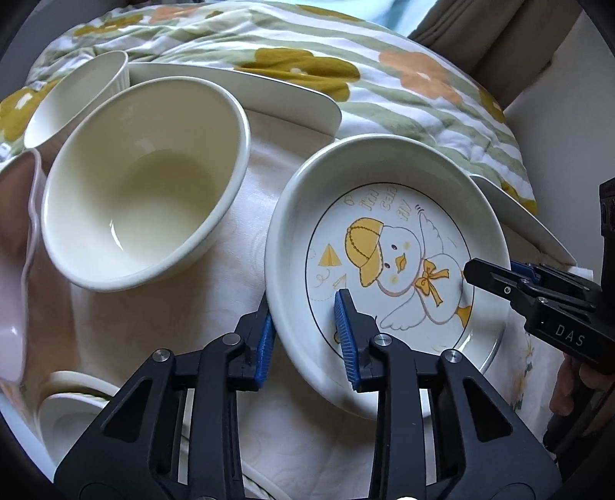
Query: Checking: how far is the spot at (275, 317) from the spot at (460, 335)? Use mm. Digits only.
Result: 115
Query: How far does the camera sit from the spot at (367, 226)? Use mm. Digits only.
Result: 138
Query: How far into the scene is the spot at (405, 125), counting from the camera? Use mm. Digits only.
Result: 395
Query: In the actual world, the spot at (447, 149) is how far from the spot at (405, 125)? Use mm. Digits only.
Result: 124
